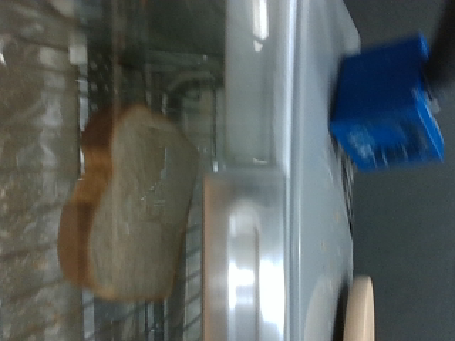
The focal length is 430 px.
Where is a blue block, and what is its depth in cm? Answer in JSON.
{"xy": [381, 103], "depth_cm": 19.4}
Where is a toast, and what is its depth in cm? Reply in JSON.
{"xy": [131, 206], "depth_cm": 22.9}
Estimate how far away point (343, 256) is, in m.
0.267
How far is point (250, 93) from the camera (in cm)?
15.1
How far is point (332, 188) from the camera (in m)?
0.222
